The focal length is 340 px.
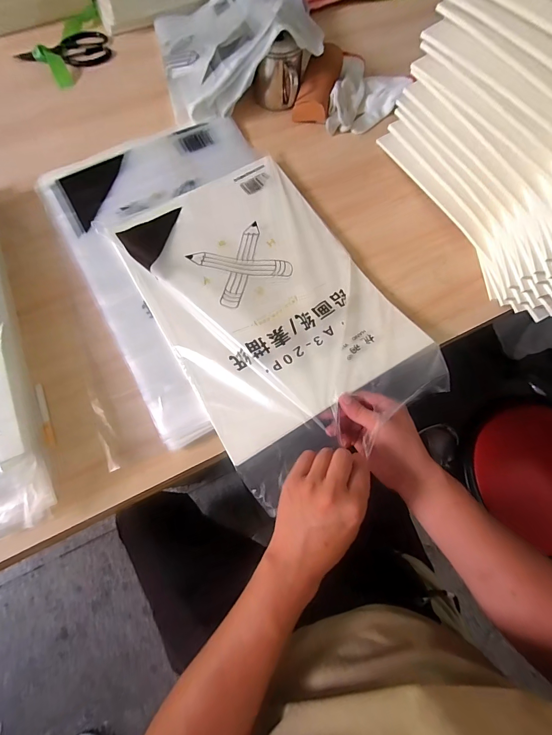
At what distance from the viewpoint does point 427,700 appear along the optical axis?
0.257m

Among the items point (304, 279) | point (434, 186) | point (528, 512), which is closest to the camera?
point (304, 279)

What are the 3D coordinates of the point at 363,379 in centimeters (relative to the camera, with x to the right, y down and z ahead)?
(10.8, 1.5, 41.9)

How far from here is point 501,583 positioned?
33.1 centimetres

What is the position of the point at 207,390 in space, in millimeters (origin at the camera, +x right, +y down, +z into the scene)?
(-86, 29, 426)

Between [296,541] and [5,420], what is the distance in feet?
1.106

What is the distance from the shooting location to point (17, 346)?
43.6 cm

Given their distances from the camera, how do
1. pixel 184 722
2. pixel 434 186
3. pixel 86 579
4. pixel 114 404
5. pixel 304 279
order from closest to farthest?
pixel 184 722 < pixel 114 404 < pixel 304 279 < pixel 434 186 < pixel 86 579

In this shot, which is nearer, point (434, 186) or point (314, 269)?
point (314, 269)

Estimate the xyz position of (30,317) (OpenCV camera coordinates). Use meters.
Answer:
(-0.340, -0.070, 0.470)

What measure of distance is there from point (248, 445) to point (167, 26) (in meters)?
0.851

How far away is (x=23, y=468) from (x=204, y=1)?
91.6 centimetres

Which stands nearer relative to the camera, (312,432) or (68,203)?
(312,432)

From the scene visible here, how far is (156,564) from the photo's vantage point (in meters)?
0.620

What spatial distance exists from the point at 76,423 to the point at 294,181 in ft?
1.633

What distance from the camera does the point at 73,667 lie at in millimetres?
968

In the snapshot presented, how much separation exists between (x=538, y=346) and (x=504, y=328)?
0.421 ft

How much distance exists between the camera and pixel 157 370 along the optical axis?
0.449 m

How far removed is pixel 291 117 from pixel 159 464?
2.070 ft

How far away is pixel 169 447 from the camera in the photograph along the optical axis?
1.372 feet

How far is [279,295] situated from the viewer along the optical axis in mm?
458

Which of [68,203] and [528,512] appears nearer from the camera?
[68,203]

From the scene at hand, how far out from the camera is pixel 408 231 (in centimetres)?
53.4
